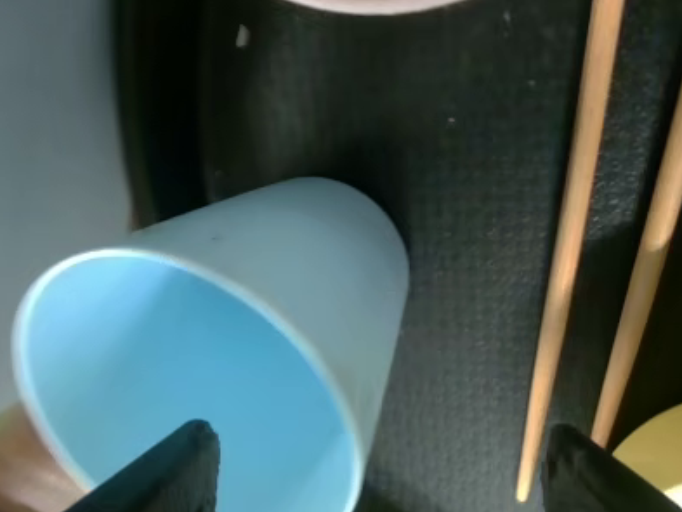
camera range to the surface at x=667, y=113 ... 13.5 cm
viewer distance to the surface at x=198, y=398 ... 15.0 cm
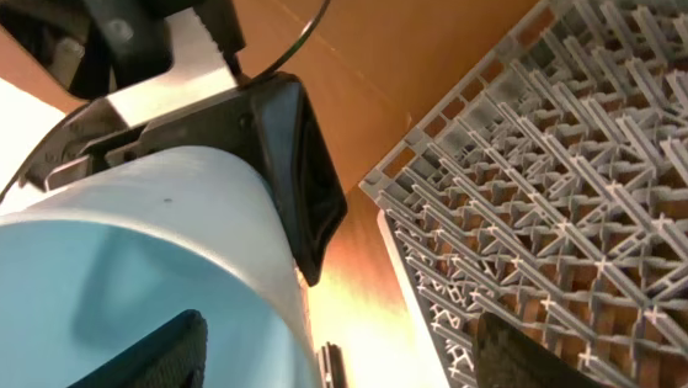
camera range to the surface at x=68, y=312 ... 10.6 cm
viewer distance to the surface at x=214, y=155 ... 14.5 cm
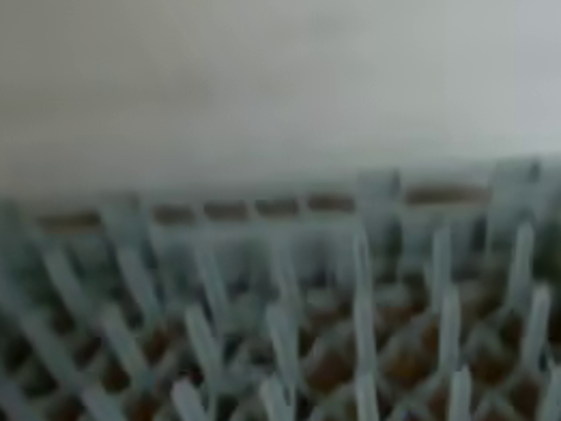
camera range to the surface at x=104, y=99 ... 56.0 cm
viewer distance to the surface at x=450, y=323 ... 46.0 cm
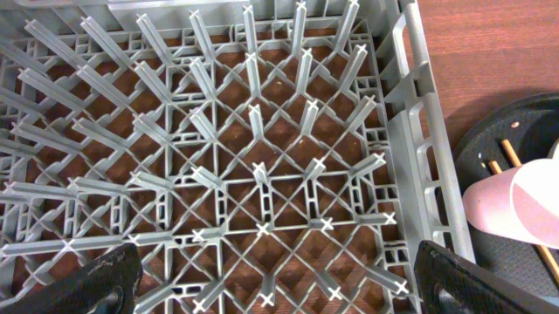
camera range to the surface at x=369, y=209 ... 31.1 cm
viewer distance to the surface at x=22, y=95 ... 33.5 cm
